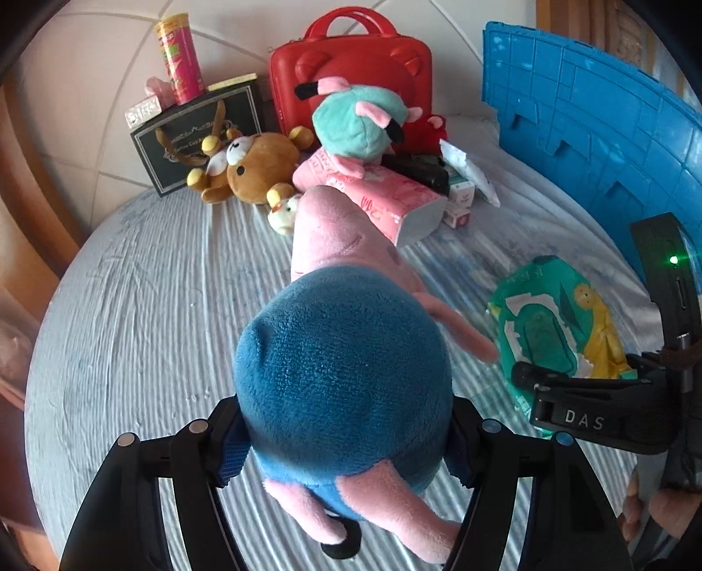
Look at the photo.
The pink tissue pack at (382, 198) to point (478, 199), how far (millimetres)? 191
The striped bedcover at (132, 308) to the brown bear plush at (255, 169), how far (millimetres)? 258
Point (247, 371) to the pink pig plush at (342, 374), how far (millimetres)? 30
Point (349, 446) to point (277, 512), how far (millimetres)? 159
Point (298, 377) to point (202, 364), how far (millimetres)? 212
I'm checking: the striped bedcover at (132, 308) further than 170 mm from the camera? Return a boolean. True
